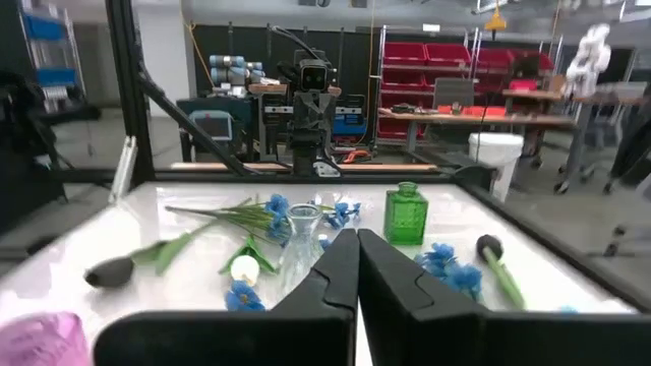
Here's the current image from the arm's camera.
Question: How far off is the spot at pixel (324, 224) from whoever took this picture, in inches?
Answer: Its depth is about 21.8 in.

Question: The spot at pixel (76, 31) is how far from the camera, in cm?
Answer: It's about 388.0 cm away.

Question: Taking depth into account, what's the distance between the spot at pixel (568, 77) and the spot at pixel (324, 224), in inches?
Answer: My estimate is 139.9 in.

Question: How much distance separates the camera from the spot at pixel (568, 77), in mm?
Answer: The spot at pixel (568, 77) sits about 3062 mm away.

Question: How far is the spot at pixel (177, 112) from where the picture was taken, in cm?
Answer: Close to 68.8 cm.

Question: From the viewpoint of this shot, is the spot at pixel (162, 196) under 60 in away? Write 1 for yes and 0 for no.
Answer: 1

